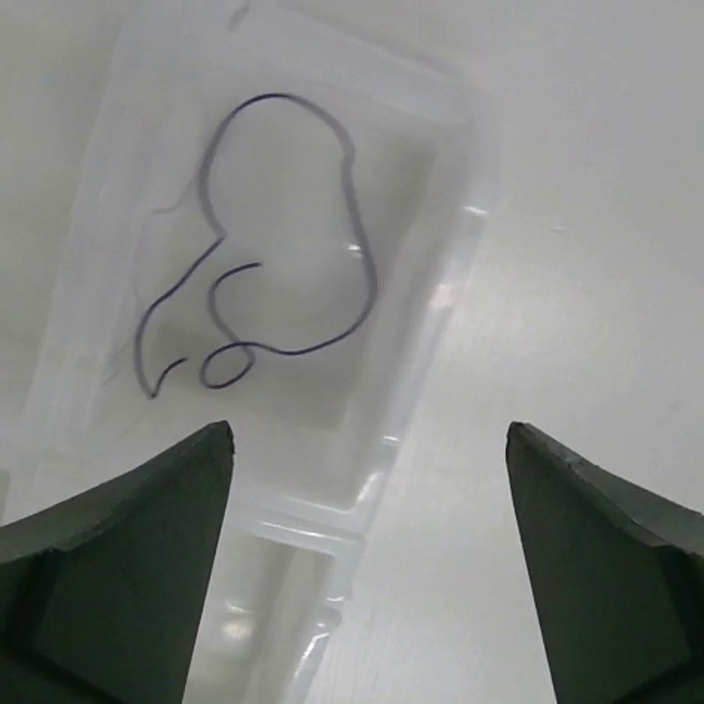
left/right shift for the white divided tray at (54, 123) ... Left by 5.2 inches.
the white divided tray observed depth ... 9.6 inches.
